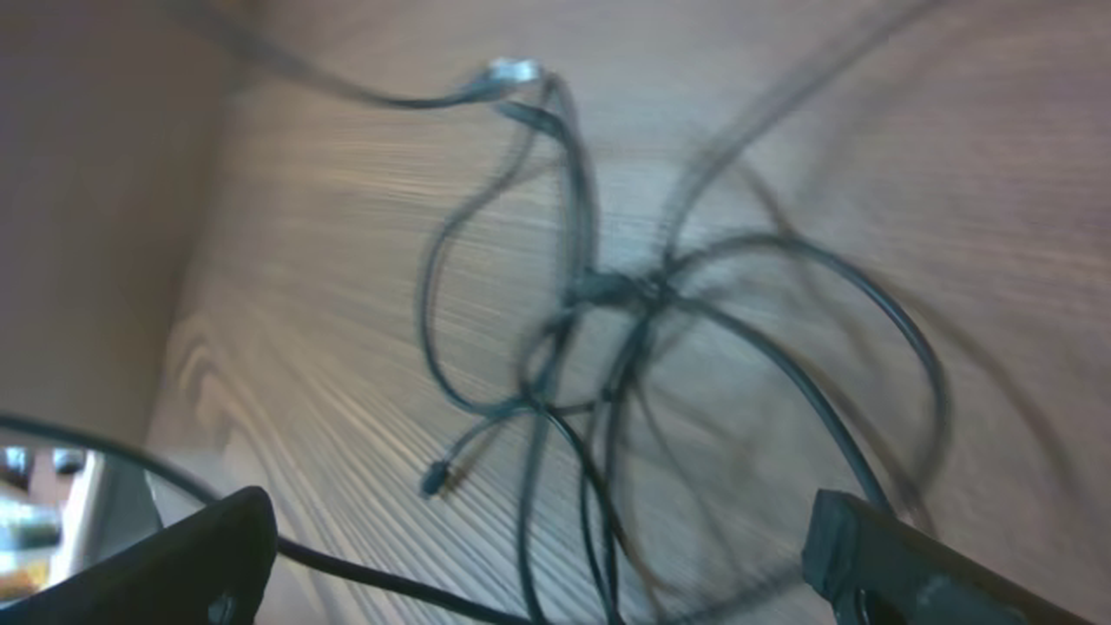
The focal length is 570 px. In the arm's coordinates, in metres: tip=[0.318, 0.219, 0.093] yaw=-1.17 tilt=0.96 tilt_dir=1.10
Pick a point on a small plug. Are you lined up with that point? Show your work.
Small plug: at (438, 474)
Spot straight below the gripper: (784, 492)
Error right in the image ~ -0.173 m
Error up in the image ~ 0.001 m
Image right, in the arm's axes = (cos(yaw), sin(yaw)) = (cos(-1.17), sin(-1.17)) = (0.390, -0.921)
Image up, in the arm's axes = (-sin(yaw), cos(yaw)) = (0.921, 0.390)
Move = error right * image right + error up * image up = -0.173 * (0.390, -0.921) + 0.001 * (0.921, 0.390) = (-0.067, 0.160) m
Target = tip + move = (0.318, 0.219) + (-0.067, 0.160) = (0.251, 0.379) m
Length of the move = sqrt((-0.067)**2 + 0.160**2) = 0.173 m
Lined up (within 0.02 m)? 0.173 >= 0.02, so no
